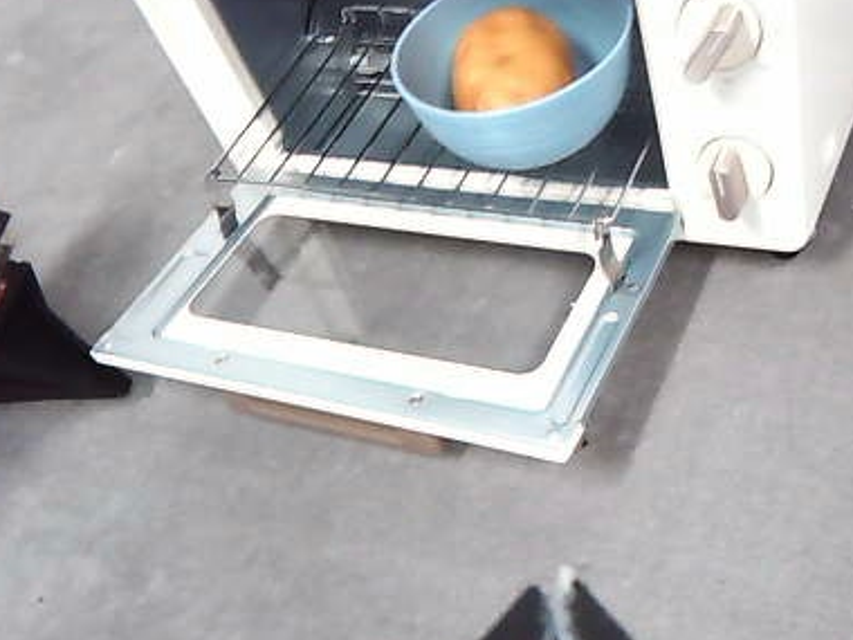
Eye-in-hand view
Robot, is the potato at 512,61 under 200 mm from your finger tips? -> Nope.
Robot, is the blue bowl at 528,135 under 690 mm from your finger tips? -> Yep.
